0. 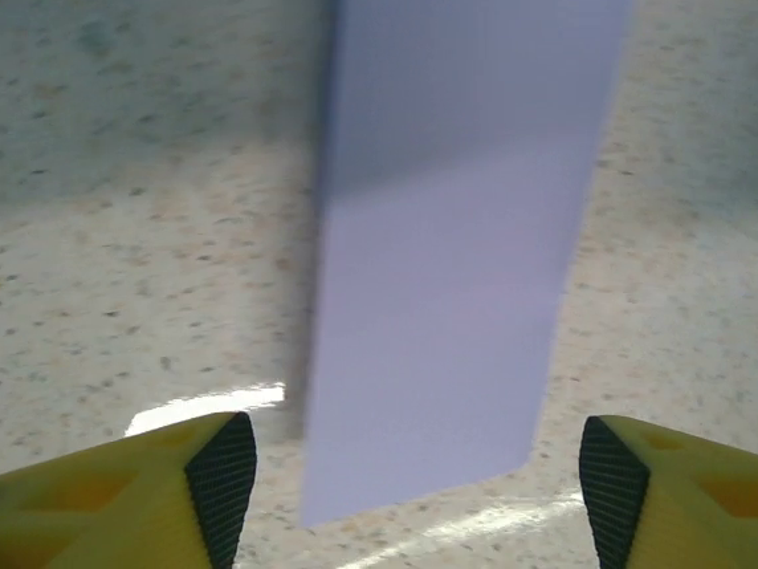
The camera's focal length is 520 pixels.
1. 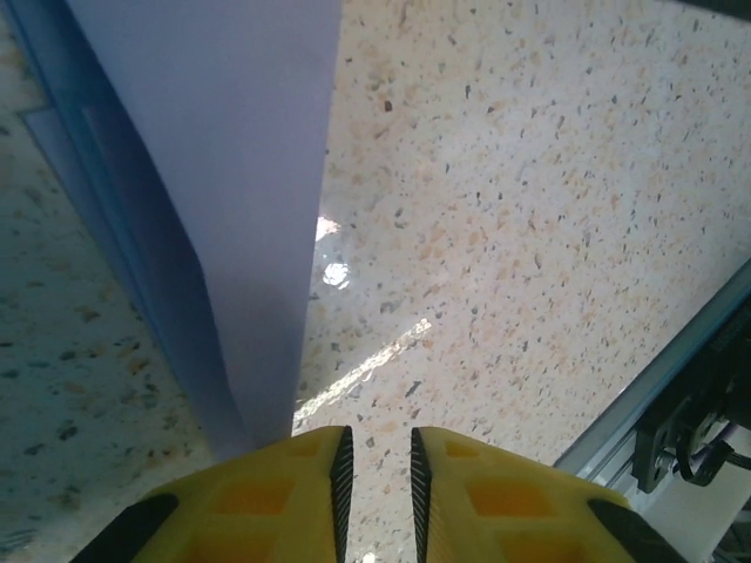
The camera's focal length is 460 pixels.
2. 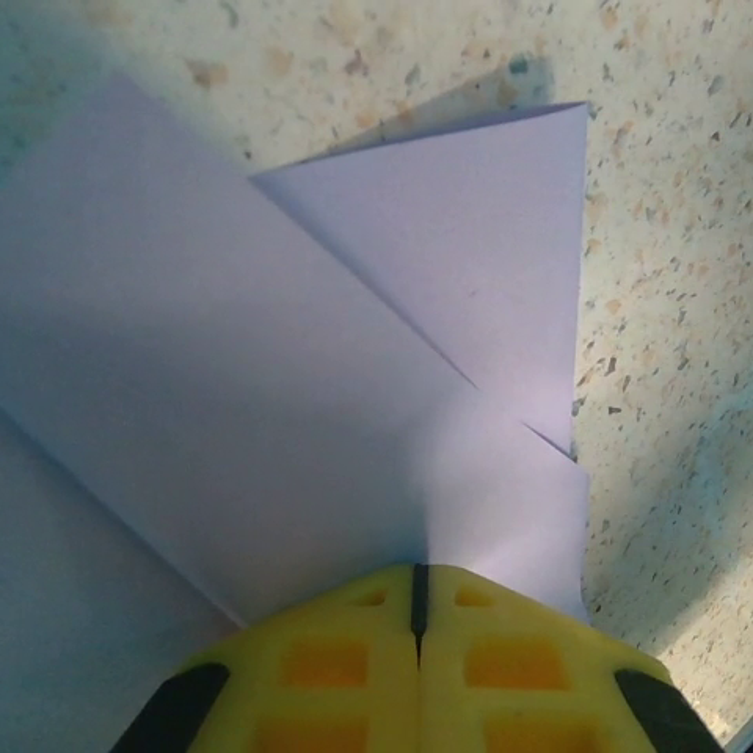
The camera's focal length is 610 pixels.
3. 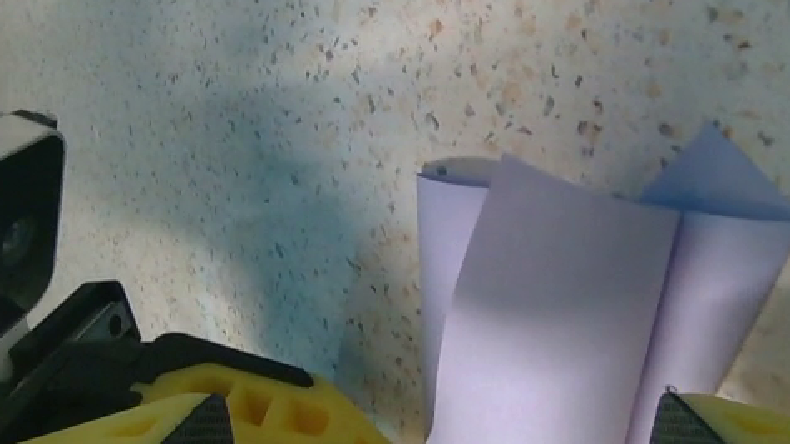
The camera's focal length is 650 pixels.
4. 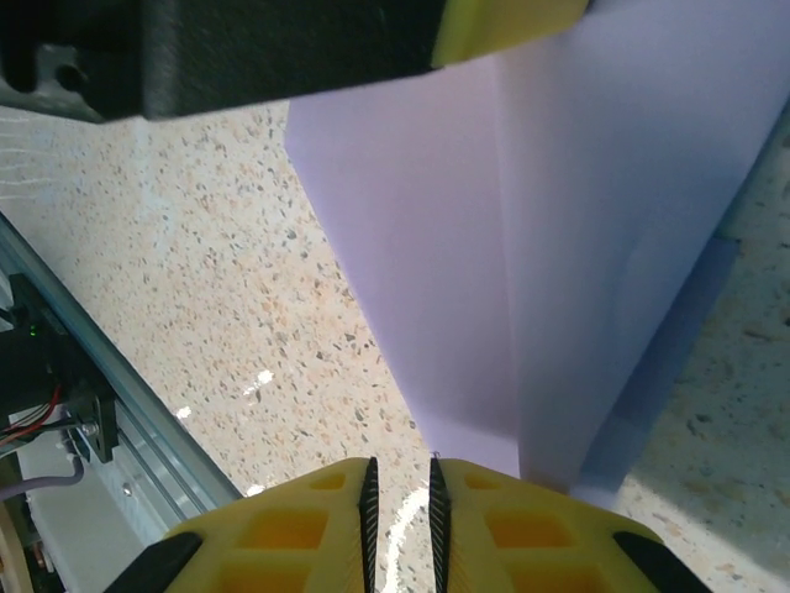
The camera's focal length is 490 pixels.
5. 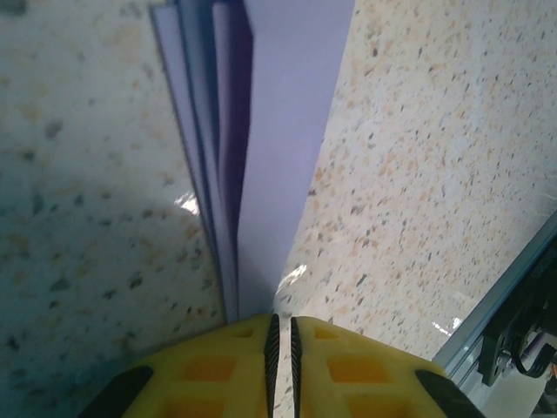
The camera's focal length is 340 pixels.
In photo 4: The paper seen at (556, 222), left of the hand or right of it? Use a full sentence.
Compared with the jaws, the paper seen at (556, 222) is off to the right.

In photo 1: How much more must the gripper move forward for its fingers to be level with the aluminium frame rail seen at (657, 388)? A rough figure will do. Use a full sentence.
The forward offset of the aluminium frame rail seen at (657, 388) from the gripper's fingertips along the tool axis is 14 centimetres.

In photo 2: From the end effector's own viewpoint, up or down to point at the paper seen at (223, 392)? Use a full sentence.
From the wrist cam's viewpoint, getting the tool on the paper seen at (223, 392) means going up.

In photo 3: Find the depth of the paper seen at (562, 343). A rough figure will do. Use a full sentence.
The distance between the lens and the paper seen at (562, 343) is 11 centimetres.

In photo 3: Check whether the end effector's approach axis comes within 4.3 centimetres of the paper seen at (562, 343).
yep

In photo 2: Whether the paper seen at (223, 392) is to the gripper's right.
nope

